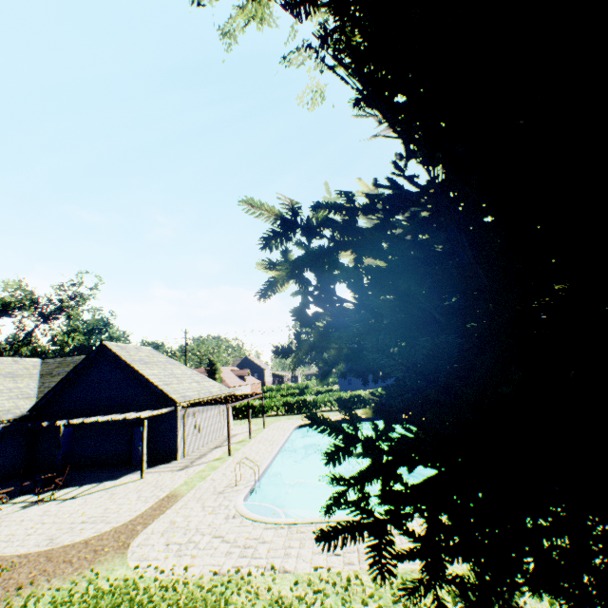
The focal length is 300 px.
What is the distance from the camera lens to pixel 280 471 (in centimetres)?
1950

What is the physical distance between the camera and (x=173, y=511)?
11.2 meters

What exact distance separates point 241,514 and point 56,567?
5.04 metres

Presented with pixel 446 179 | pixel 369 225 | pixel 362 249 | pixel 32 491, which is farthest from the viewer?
pixel 32 491

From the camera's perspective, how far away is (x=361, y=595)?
617cm

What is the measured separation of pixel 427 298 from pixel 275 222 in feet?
6.97

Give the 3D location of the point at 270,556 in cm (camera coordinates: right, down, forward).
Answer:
(-87, 648, 780)

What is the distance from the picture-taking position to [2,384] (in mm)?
20797

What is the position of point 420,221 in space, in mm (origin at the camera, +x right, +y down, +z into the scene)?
(1575, -1112, 4113)

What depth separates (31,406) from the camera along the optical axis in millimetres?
20625

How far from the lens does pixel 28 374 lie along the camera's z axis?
76.9 feet

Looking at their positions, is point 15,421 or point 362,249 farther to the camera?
point 15,421

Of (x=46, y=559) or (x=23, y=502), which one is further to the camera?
(x=23, y=502)

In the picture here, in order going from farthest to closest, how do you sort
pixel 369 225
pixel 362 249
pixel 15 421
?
1. pixel 15 421
2. pixel 369 225
3. pixel 362 249

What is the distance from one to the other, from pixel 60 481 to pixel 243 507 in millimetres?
12895

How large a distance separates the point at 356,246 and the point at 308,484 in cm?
2034

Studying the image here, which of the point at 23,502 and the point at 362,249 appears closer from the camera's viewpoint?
the point at 362,249

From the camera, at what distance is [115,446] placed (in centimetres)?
1933

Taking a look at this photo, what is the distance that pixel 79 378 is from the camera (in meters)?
20.5

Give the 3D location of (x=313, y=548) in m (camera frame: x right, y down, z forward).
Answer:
(0.26, 6.40, 7.96)

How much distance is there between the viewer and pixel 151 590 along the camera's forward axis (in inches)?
273

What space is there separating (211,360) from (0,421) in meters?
38.9

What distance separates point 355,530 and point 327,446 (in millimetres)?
28332
